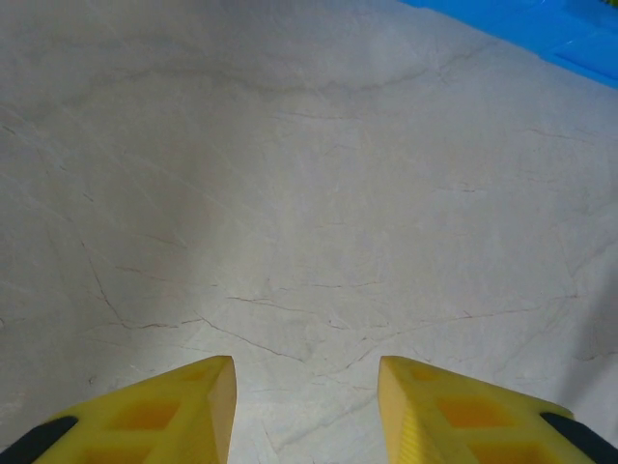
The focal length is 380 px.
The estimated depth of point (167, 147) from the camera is 17.5cm.
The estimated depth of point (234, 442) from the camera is 19.7cm.
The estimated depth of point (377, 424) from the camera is 22.6cm.
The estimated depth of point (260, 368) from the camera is 19.9cm.
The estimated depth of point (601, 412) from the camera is 29.4cm.
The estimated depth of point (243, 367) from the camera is 19.6cm.
